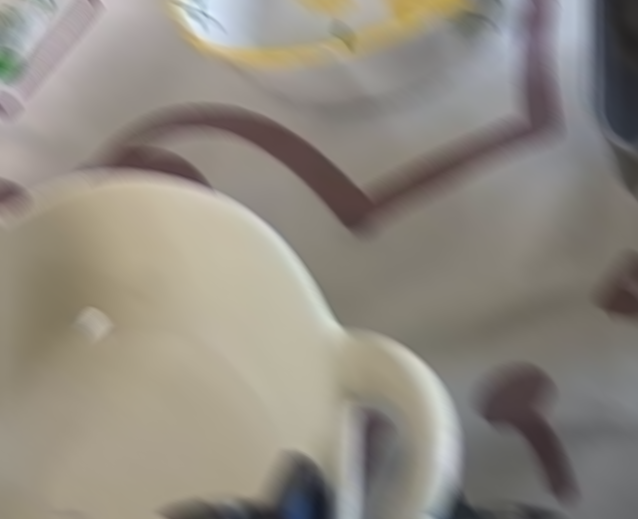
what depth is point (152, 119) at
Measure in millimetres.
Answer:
Depth: 308 mm.
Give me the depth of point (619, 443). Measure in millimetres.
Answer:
I'd estimate 167 mm.
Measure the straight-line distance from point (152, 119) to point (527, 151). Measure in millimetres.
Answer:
About 166 mm, straight-line.
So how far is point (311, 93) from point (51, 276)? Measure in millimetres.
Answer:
Roughly 112 mm.
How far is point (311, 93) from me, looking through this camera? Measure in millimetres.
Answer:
It's roughly 252 mm from the lens.
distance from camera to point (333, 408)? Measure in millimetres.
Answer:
Looks like 135 mm.
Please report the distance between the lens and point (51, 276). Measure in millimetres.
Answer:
I'd estimate 198 mm.
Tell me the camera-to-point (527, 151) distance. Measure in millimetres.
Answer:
The camera is 224 mm from point (527, 151).
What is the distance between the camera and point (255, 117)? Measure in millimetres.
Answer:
282 mm, roughly.
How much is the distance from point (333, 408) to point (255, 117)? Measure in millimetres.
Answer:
My estimate is 172 mm.
